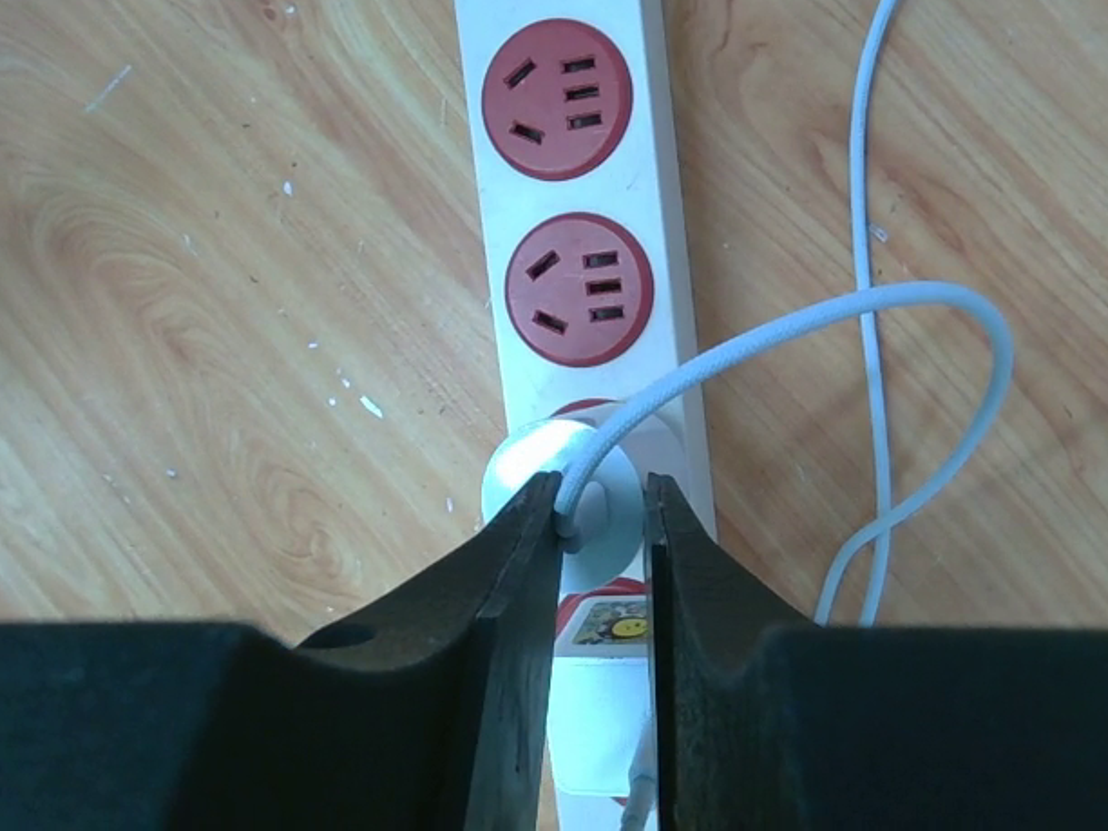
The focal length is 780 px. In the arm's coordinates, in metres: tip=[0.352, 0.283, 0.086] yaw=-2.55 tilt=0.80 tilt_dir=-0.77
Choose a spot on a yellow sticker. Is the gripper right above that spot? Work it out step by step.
Yellow sticker: pixel (607, 623)
Spot straight below the gripper: (604, 493)
Error right in the image ~ -0.005 m
Error up in the image ~ -0.034 m
Image right, in the arm's axes = (cos(yaw), sin(yaw)) = (cos(-2.55), sin(-2.55)) = (-0.830, -0.558)
Image up, in the arm's axes = (-sin(yaw), cos(yaw)) = (0.558, -0.830)
Move = error right * image right + error up * image up = -0.005 * (-0.830, -0.558) + (-0.034) * (0.558, -0.830) = (-0.015, 0.031) m
Goal = tip + move = (0.352, 0.283) + (-0.015, 0.031) = (0.337, 0.314) m
Distance to move = sqrt((-0.015)**2 + 0.031**2) = 0.034 m
Lined up (within 0.02 m)? 0.034 >= 0.02, so no
